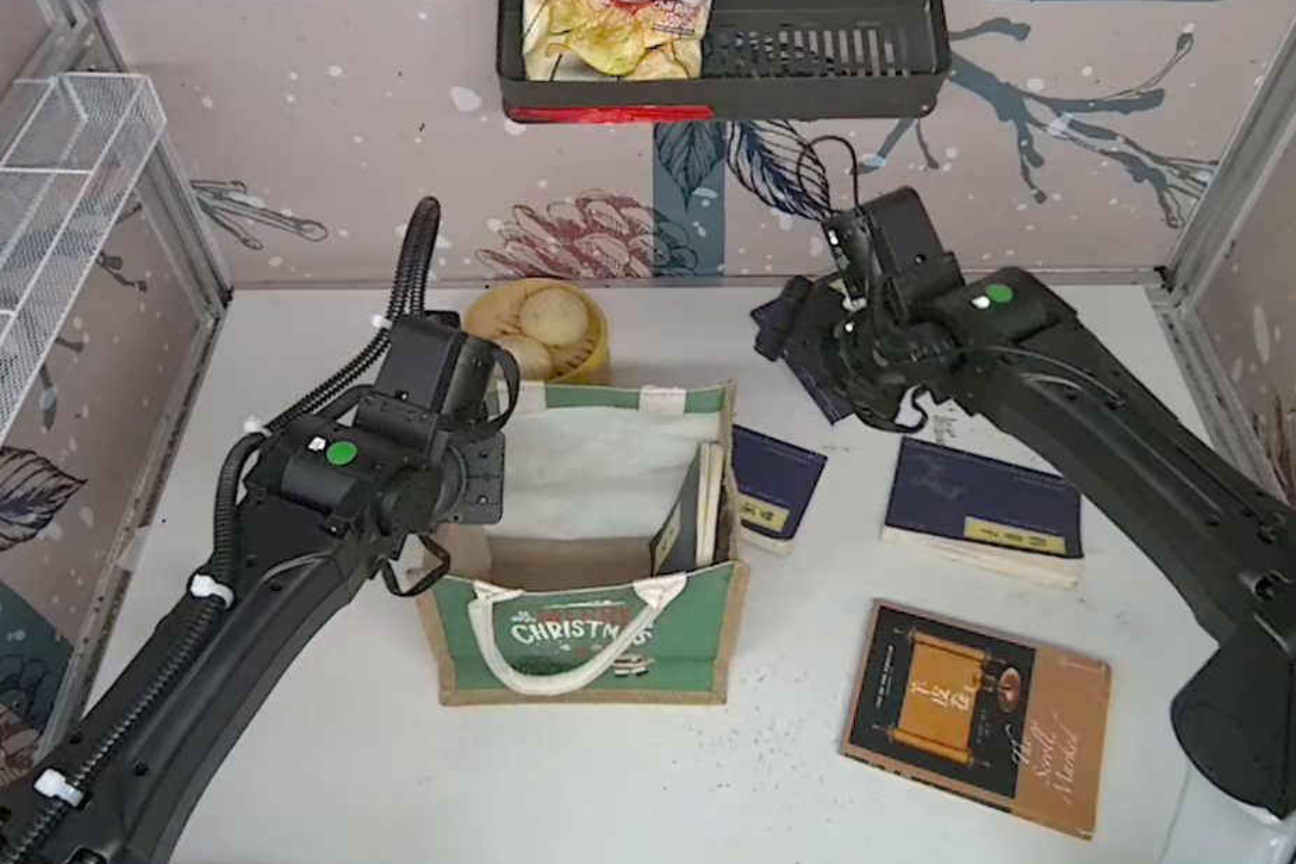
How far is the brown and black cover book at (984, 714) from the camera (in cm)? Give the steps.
Real size ≈ 15.3 cm
Edge pixels: (961, 797), (1006, 631)
Apparent size = √((1006 − 961)² + (797 − 631)²) = 172 px
Focal length ≈ 1020 px
Distance from the camera = focal length × real size / apparent size = 1020 × 15.3 / 172 = 90.7 cm
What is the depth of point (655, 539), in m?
0.98
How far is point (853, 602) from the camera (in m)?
0.95
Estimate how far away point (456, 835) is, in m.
0.86
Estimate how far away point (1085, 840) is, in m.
0.82
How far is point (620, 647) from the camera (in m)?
0.78
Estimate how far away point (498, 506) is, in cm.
70.9
